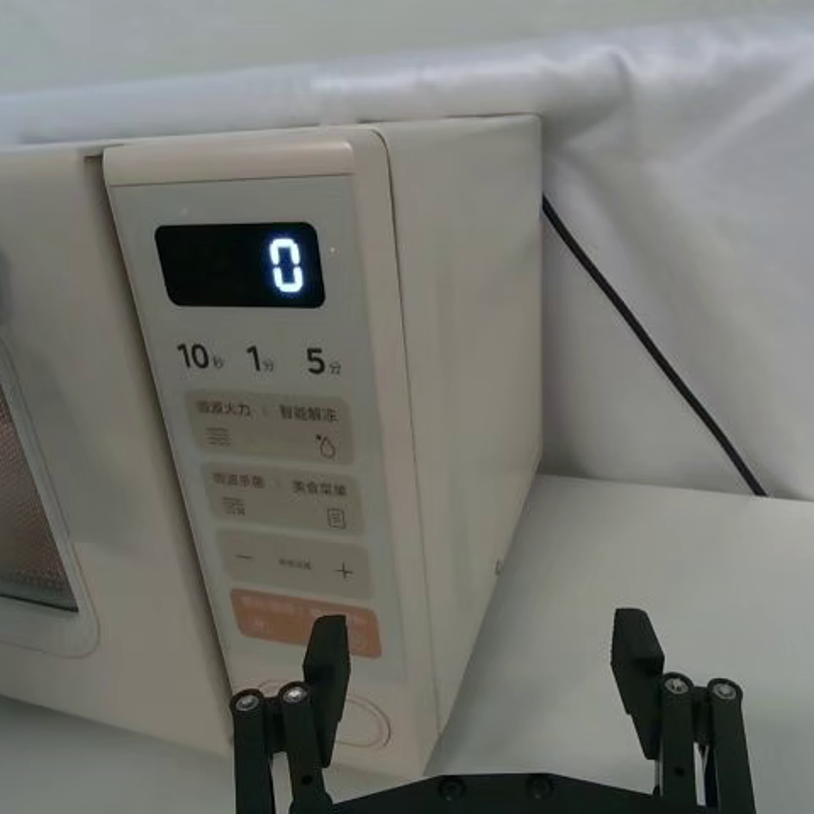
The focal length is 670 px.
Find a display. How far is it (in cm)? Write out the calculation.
Pixel: (217, 263)
Edge pixels: (239, 223), (241, 305)
Span in pixels = sqrt((241 - 239)**2 + (305 - 223)**2) = 82 px
Actual span ~ 2.3 cm
Distance from the camera = focal length * actual span / span in pixels = 670 * 2.3 / 82 = 18.8 cm
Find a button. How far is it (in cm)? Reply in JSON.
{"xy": [316, 567], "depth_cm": 23.1}
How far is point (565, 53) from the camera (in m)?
0.392
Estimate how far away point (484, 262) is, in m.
0.294
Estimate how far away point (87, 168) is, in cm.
19.3
